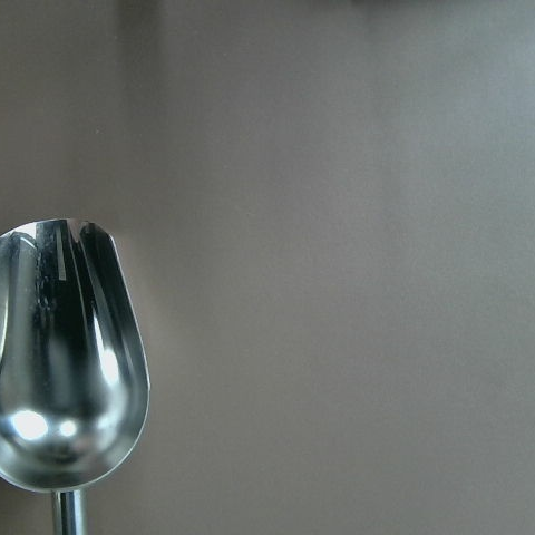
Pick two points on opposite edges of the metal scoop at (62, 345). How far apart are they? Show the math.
Actual span ≈ 15.1 cm
Edge pixels: (46, 490), (76, 221)
Span in the image = √((76 - 46)² + (490 - 221)²) = 271 px
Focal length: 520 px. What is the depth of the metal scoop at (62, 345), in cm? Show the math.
Distance = focal length × actual span / span in the image = 520 × 15.1 / 271 = 29.0 cm
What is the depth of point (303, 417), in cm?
32.3
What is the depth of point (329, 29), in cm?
31.2
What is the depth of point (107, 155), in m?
0.308
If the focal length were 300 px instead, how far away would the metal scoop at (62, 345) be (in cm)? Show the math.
Distance = focal length × actual span / span in the image = 300 × 15.1 / 271 = 16.7 cm
